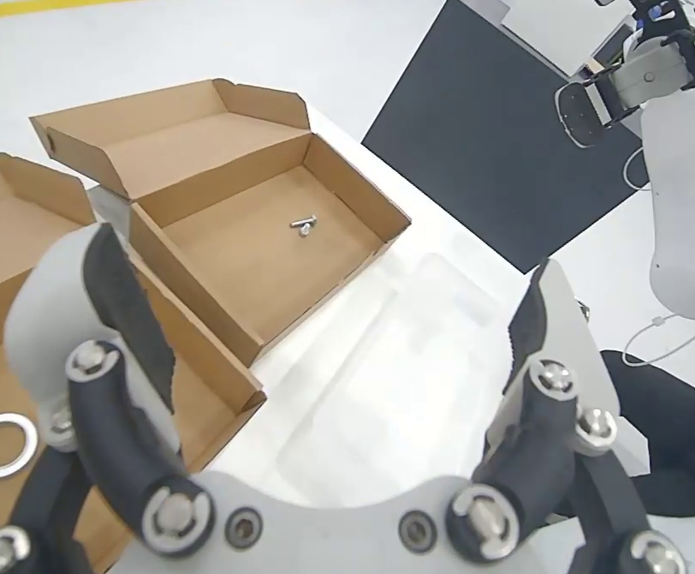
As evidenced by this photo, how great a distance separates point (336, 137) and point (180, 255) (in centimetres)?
45.0

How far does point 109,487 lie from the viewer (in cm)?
6.6

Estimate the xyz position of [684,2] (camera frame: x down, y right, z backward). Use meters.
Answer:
(-0.273, 0.328, -0.357)

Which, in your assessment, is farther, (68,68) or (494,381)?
(68,68)

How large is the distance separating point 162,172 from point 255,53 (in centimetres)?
200.7

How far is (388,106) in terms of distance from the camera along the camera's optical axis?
4.308 feet

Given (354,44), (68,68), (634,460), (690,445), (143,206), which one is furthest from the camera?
(354,44)

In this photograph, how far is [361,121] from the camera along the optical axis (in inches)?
88.43

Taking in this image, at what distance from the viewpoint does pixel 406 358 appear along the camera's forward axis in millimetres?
555

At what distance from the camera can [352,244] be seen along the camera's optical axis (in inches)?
24.29

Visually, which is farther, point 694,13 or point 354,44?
point 354,44

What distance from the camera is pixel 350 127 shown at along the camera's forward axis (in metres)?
2.161

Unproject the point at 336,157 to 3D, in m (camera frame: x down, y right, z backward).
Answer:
(-0.201, -0.016, -0.620)

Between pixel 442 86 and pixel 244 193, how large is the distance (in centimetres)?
88.1

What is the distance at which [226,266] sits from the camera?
50.5 centimetres

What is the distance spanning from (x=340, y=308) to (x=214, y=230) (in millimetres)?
196

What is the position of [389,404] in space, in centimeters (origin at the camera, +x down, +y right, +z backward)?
(14.0, 4.9, -50.6)

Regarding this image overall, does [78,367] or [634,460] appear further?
[634,460]

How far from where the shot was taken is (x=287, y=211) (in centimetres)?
59.6

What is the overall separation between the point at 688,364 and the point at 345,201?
2.664m

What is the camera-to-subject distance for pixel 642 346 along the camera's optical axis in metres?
2.221

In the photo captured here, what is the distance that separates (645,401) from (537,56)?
100.4cm

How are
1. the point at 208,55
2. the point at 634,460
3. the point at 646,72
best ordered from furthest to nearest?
the point at 208,55 > the point at 634,460 > the point at 646,72
